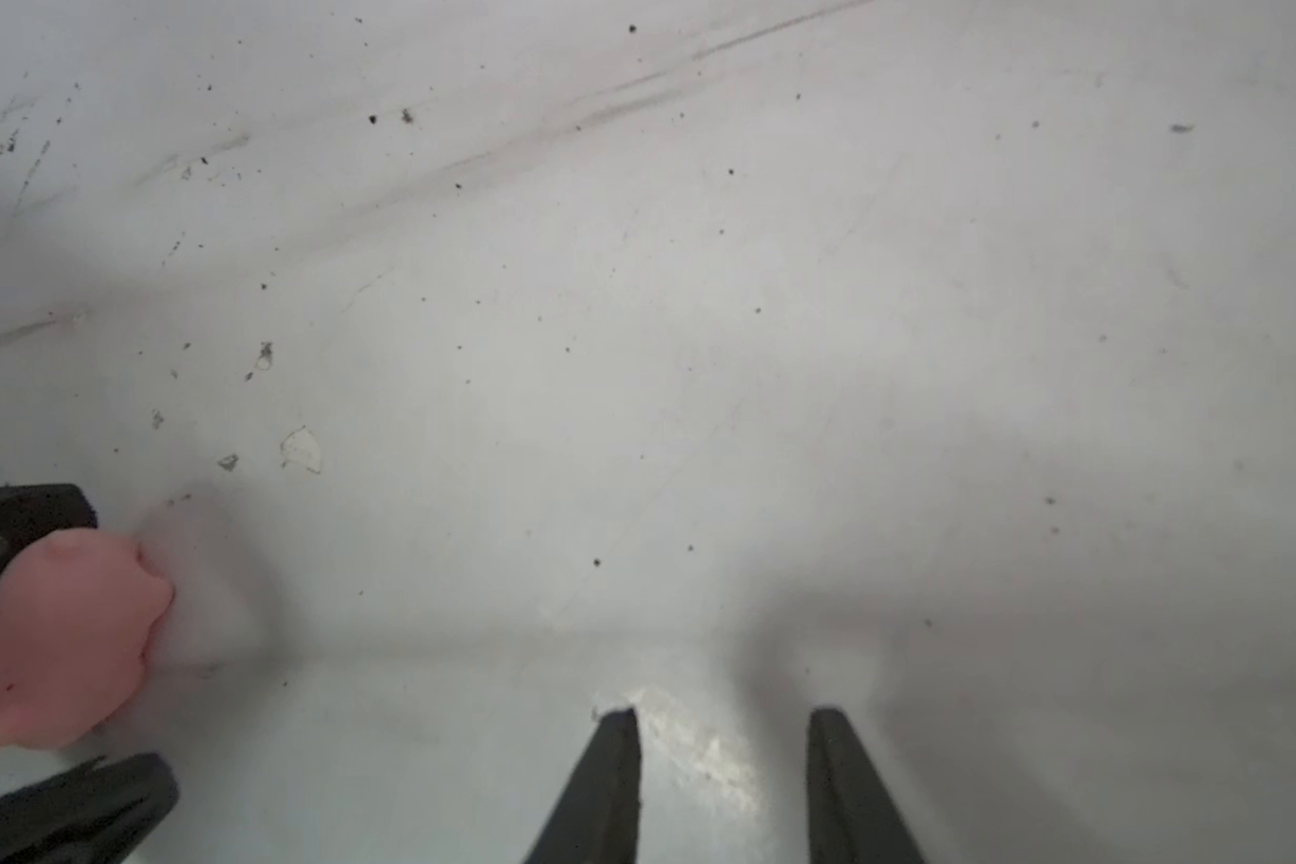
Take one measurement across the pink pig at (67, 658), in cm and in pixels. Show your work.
Actual size: about 3.6 cm
Edge pixels: (0, 577), (112, 713)
Size in pixels = sqrt((112 - 0)^2 + (713 - 577)^2) = 176 px
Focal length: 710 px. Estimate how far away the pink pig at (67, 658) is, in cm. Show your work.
Distance from the camera = focal length * actual size / size in pixels = 710 * 3.6 / 176 = 14.5 cm
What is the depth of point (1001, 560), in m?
0.10
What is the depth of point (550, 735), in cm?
12.6
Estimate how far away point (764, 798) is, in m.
0.11
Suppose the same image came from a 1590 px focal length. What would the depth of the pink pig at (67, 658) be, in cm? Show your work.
Distance from the camera = focal length * actual size / size in pixels = 1590 * 3.6 / 176 = 32.5 cm
